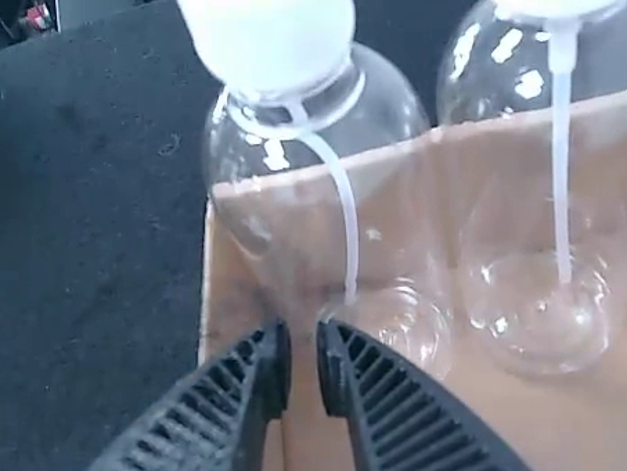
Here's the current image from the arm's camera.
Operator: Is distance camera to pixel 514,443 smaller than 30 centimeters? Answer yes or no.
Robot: Yes.
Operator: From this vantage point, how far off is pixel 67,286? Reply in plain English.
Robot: In camera coordinates, pixel 67,286 has a depth of 21.5 centimeters.
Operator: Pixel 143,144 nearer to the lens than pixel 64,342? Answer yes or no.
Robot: No.
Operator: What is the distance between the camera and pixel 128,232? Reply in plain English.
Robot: Looking through the camera, pixel 128,232 is about 22.2 centimeters away.
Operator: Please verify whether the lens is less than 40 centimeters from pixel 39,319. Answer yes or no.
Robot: Yes.
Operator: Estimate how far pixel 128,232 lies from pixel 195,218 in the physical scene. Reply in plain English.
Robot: Between pixel 195,218 and pixel 128,232, the distance is 2.5 centimeters.
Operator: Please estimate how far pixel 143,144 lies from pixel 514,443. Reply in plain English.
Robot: Measured point to point, pixel 143,144 and pixel 514,443 are 17.2 centimeters apart.
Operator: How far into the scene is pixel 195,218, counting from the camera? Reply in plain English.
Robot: The distance from the camera to pixel 195,218 comes out to 21.7 centimeters.
